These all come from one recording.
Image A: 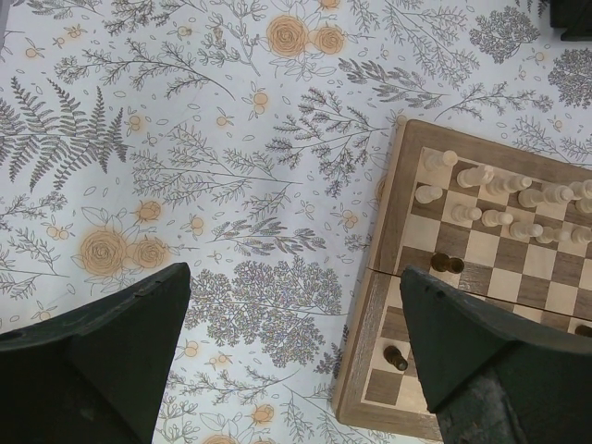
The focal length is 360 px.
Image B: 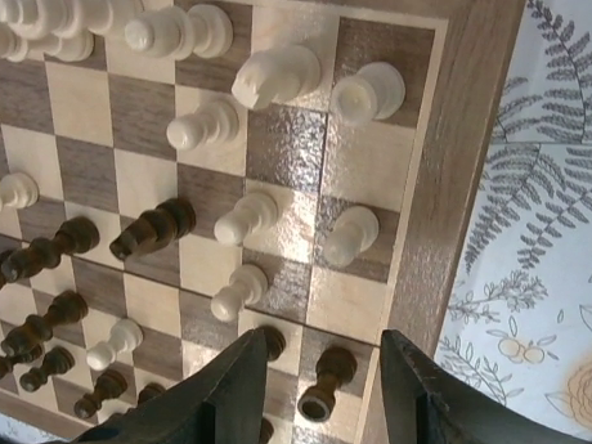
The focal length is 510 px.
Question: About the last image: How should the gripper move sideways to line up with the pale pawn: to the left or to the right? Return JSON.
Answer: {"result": "left"}

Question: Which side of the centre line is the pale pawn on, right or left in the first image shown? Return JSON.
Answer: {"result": "right"}

